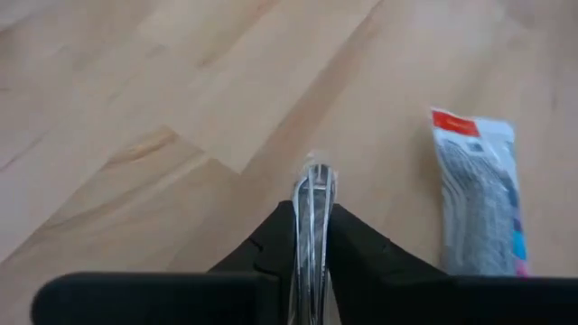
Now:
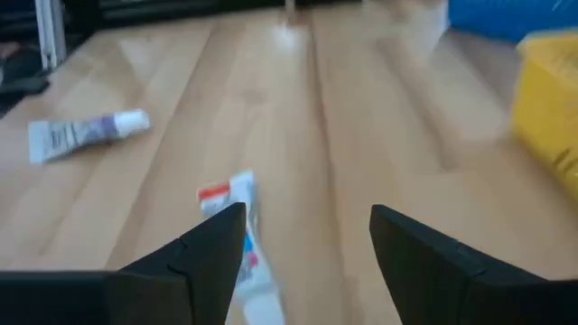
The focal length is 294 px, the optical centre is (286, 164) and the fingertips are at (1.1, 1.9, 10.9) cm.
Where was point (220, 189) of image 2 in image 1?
[465, 128]
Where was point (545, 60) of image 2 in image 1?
out of view
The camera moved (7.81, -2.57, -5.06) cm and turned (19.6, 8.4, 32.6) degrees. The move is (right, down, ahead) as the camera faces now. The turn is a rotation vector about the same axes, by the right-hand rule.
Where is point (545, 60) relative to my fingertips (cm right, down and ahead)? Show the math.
Same point in image 1: out of view, so can't triangulate
Estimated depth ≈ 16.4 cm
Right of the camera ≈ 14.6 cm
Down from the camera ≈ -5.9 cm
Offset = (right, down, depth) − fingertips = (14.6, -5.9, 16.4) − (1.1, 1.9, 10.9) = (13.5, -7.8, 5.5) cm
Between the fingers? no
